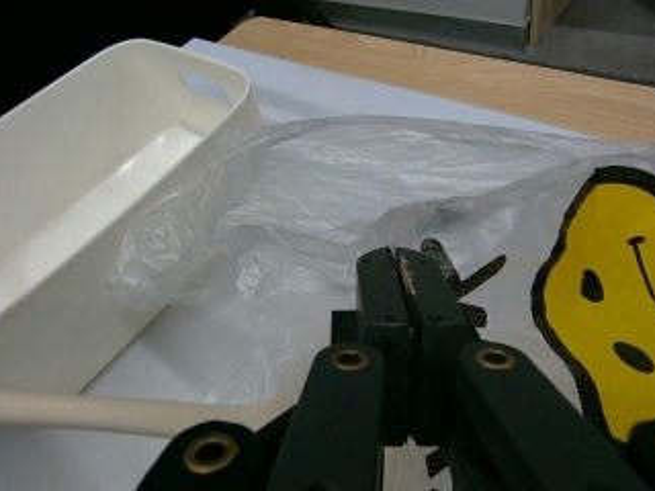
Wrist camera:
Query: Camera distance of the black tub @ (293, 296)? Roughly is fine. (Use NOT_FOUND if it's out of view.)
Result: NOT_FOUND
